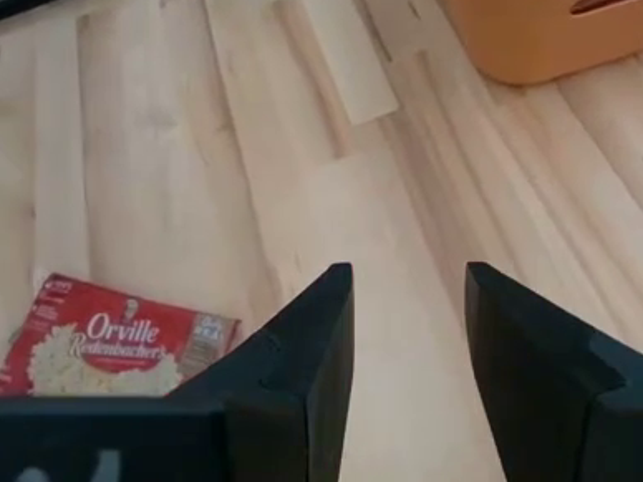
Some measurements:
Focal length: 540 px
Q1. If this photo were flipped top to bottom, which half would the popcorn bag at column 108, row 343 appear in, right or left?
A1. Left

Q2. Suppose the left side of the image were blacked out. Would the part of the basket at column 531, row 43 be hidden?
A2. No

